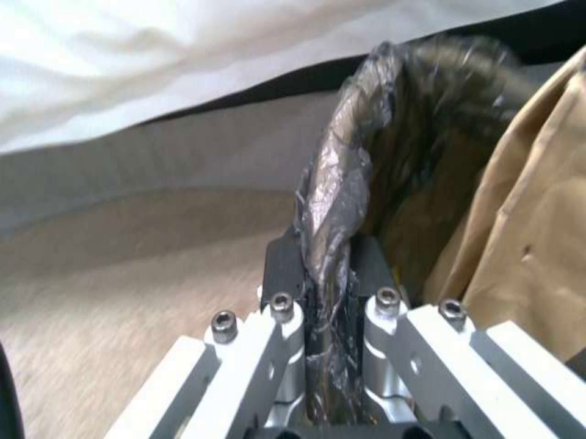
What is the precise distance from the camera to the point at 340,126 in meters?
0.131

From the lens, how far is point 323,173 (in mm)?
122

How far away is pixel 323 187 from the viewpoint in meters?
0.119

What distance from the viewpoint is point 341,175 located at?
121 mm

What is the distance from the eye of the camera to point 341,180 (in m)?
0.120

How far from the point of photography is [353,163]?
125 mm
